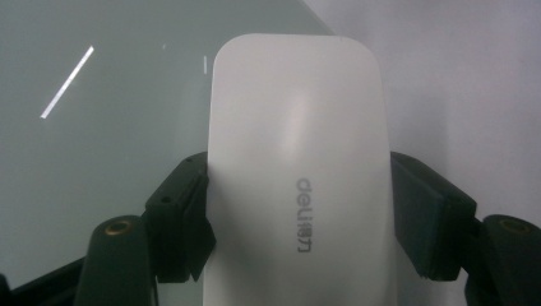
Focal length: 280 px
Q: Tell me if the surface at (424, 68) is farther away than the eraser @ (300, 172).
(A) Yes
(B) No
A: A
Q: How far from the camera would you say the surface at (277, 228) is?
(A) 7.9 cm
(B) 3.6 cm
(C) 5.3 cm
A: A
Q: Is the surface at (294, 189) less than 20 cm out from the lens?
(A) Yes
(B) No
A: A
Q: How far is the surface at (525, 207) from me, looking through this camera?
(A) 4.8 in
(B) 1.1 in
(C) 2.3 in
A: A
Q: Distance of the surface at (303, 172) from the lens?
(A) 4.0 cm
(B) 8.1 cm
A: B
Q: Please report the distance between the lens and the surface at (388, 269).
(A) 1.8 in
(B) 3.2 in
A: B
